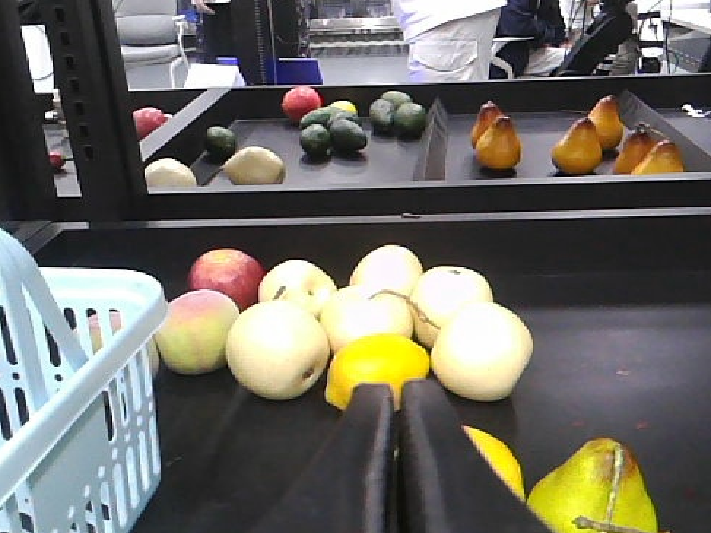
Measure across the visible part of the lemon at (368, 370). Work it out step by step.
Real size ≈ 8.3 cm
Endpoints: (328, 372), (429, 369)
Size in the image = √((429 - 328)² + (372 - 369)²) = 101 px
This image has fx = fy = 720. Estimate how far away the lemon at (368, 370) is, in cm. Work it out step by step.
Distance from the camera = focal length · real size / size in the image = 720 · 8.3 / 101 = 59.2 cm
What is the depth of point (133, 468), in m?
0.47
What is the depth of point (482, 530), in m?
0.07
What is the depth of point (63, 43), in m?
0.78
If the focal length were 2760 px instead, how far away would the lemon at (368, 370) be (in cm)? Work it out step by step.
Distance from the camera = focal length · real size / size in the image = 2760 · 8.3 / 101 = 226.8 cm
